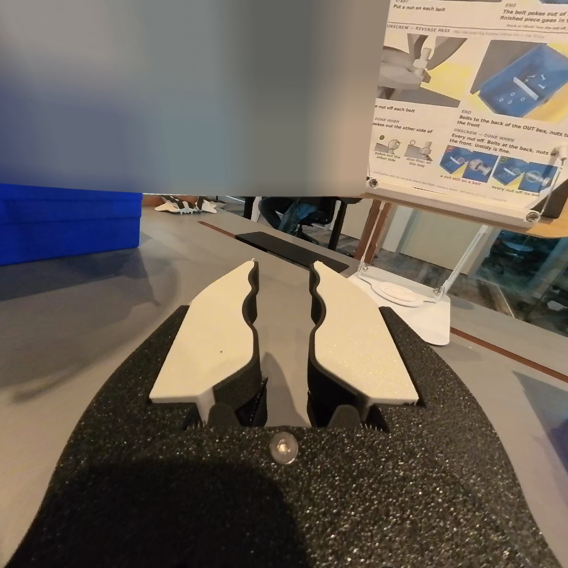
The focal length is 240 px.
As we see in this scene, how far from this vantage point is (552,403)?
248mm

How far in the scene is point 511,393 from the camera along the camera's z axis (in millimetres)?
249

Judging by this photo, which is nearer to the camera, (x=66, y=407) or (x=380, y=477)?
(x=380, y=477)

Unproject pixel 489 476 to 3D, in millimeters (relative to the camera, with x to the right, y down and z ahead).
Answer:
(41, 38, 47)

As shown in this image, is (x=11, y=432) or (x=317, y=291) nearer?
(x=317, y=291)

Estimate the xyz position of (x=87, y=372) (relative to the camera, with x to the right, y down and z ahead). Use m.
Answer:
(-0.147, 0.066, 0.179)

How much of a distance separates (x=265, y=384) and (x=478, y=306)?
1.499ft

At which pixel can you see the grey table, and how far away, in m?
[92, 307], 0.243 m

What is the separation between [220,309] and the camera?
91 mm

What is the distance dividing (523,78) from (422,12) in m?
0.157

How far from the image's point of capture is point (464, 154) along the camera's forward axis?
1.033ft

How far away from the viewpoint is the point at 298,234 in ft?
8.433

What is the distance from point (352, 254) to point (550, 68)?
109.41 inches

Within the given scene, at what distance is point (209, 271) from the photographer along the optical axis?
36.6cm

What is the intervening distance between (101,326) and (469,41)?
543 millimetres

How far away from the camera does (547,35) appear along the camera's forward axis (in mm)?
282

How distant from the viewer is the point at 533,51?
28.6 centimetres

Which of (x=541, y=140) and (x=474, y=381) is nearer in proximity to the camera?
(x=474, y=381)
